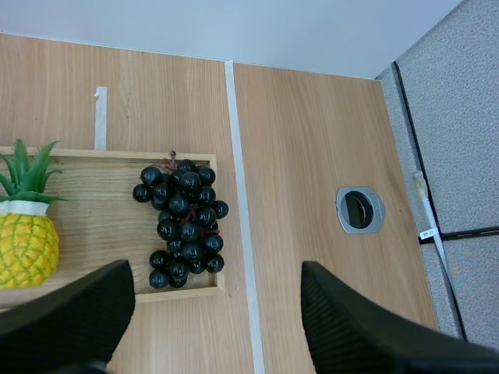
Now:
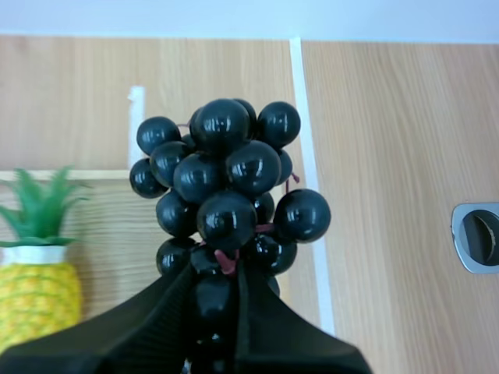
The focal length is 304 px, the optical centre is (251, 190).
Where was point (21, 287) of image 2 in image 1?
[16, 230]
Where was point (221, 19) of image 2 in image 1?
[172, 40]
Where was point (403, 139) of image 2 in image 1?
[305, 140]
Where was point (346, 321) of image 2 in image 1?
[263, 267]
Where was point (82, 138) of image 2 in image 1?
[52, 124]
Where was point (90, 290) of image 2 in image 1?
[62, 244]
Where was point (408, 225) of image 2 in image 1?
[307, 200]
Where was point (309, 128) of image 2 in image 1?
[238, 127]
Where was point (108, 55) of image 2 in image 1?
[75, 59]
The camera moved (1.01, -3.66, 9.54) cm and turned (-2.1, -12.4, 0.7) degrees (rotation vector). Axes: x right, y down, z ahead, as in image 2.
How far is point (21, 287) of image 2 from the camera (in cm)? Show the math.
In image 1: (16, 230)
Lens distortion: small
With the camera's turn undone = (16, 230) rotated by (2.1, 12.4, -0.7) degrees = (108, 217)
Parallax in x = 108 − 21 = 87 px
Pixels from centre = 108 − 251 = -143 px
Depth = (focal length × move right − pixels from centre × move ahead) / parallax = (304 × 1.01 − (-143) × 9.54) / 87 = (307.04 − (-1364.22)) / 87 = 1671.26 / 87 = 19.2 cm
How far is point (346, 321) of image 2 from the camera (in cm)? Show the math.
In image 1: (263, 267)
Lens distortion: small
With the camera's turn undone = (263, 267) rotated by (2.1, 12.4, -0.7) degrees = (331, 257)
Parallax in y = 257 − 321 = -64 px
Pixels from centre = 257 − 190 = 67 px
Depth = (focal length × move down − pixels from centre × move ahead) / parallax = (304 × (-3.66) − 67 × 9.54) / (-64) = (-1112.64 − 639.18) / (-64) = -1751.82 / (-64) = 27.4 cm
